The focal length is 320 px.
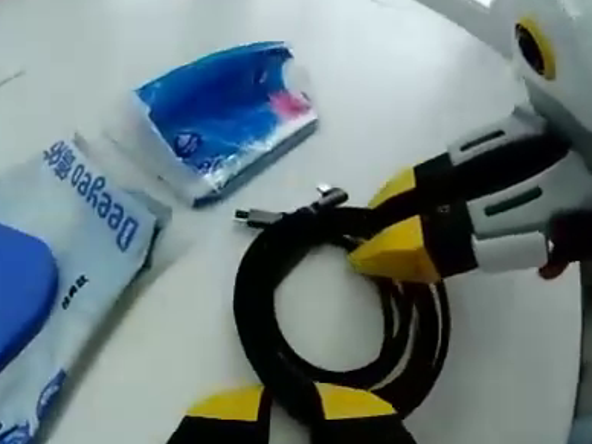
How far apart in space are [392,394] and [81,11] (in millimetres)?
552

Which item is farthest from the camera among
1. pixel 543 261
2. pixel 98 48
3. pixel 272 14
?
pixel 272 14

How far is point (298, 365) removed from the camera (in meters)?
0.129

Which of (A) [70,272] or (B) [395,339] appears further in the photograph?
(B) [395,339]

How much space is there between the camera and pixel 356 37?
1.332 feet

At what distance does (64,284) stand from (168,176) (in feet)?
0.269

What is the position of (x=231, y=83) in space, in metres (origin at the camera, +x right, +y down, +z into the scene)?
(-0.043, -0.091, 0.196)

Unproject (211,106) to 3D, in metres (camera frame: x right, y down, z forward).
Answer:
(-0.053, -0.072, 0.188)

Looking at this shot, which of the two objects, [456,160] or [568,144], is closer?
[568,144]

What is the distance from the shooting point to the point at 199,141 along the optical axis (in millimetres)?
177

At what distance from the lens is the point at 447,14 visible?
1.453 metres

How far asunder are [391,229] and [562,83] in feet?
0.321

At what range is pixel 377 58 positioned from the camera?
37.3 cm

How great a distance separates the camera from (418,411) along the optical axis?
0.135 meters

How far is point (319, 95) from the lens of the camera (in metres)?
0.273

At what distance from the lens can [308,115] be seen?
0.238 metres

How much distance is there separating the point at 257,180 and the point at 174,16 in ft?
0.982

